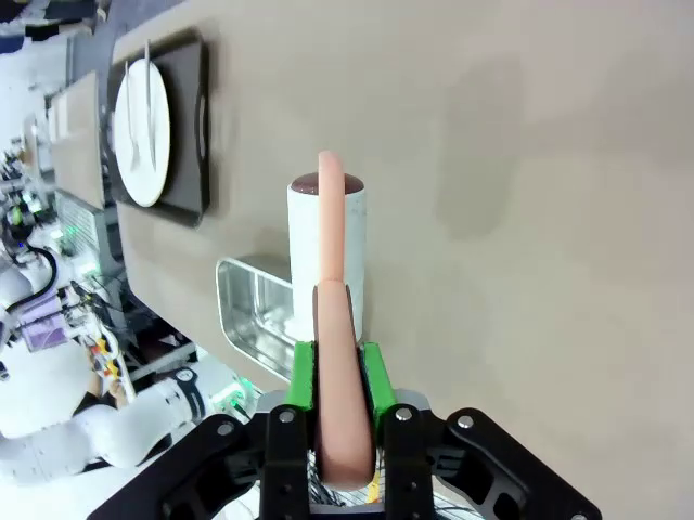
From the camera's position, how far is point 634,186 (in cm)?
22.3

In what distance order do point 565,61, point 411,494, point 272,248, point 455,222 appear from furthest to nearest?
point 272,248 → point 455,222 → point 565,61 → point 411,494

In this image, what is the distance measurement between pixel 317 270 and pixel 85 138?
5.864 ft

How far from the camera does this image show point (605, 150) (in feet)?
0.751

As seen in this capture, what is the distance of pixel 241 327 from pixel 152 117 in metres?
0.371

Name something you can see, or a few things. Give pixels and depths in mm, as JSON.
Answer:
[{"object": "roller", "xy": [326, 249], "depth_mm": 180}, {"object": "pan", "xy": [255, 298], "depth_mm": 518}, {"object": "plate", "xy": [142, 118], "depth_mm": 585}]

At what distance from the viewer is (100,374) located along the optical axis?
213.4 centimetres

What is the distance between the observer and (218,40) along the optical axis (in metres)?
0.440

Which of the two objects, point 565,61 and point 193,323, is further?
point 193,323

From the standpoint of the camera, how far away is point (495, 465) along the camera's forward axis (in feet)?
0.282

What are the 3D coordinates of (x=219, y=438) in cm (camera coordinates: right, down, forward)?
(-3.4, 4.6, 9.4)

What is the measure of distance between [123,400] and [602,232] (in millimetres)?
2283

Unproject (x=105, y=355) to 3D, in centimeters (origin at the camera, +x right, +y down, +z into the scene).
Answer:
(-127.4, 46.6, 174.8)

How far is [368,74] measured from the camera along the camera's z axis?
1.081 feet

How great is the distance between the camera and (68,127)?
55.37 inches

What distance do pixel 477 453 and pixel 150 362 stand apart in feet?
7.497

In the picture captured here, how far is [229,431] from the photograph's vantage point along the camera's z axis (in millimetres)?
97

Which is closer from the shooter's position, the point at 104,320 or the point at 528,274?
the point at 528,274
